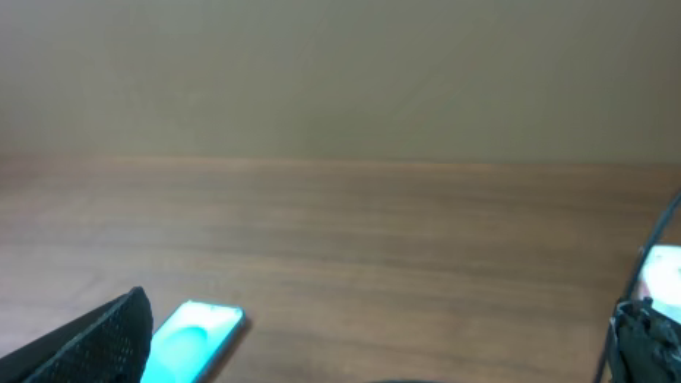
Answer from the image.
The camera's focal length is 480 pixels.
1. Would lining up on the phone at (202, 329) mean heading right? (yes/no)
No
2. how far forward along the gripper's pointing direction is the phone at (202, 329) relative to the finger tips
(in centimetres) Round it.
23
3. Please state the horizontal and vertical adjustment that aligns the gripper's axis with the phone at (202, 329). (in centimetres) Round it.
left 15, down 24
